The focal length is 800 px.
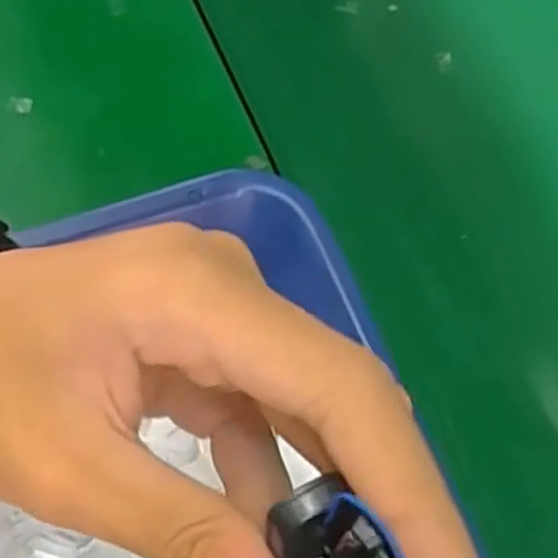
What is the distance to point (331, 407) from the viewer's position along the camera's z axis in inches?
5.46

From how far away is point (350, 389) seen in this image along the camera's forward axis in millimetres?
138

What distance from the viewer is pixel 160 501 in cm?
15.3

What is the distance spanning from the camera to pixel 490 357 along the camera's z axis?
1.432ft

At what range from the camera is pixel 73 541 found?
309 mm

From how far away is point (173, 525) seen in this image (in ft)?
0.488

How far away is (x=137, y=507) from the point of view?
0.151m

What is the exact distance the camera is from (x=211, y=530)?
14.8 cm

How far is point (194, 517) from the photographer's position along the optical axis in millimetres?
150
